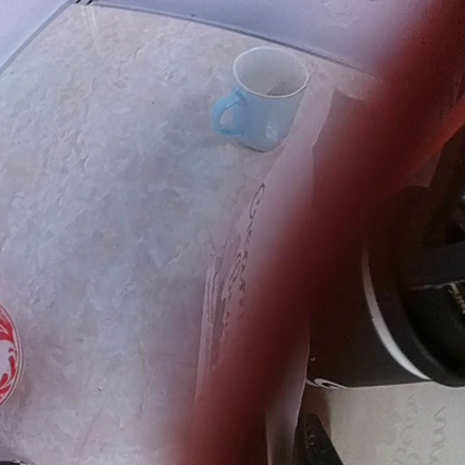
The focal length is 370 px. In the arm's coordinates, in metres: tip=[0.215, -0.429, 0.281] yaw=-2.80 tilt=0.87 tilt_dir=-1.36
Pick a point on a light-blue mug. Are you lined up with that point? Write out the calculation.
Light-blue mug: pixel (261, 105)
Where the gripper would land if lowered straight down: (240, 405)
Gap right in the picture ≈ 0.014 m
Gap up in the picture ≈ 0.283 m
Picture right, in the arm's axes = (cos(yaw), sin(yaw)) = (cos(-2.80), sin(-2.80)) = (-0.942, -0.335)
Picture up, in the arm's axes = (-sin(yaw), cos(yaw)) = (0.335, -0.942)
Move = gap right · picture right + gap up · picture up = 0.014 · (-0.942, -0.335) + 0.283 · (0.335, -0.942) = (0.082, -0.271) m
New position = tip + move = (0.215, -0.429) + (0.082, -0.271) = (0.297, -0.700) m
Distance to move = √(0.082² + (-0.271)²) = 0.283 m
Lined up (within 0.02 m)? 0.283 ≥ 0.02, so no
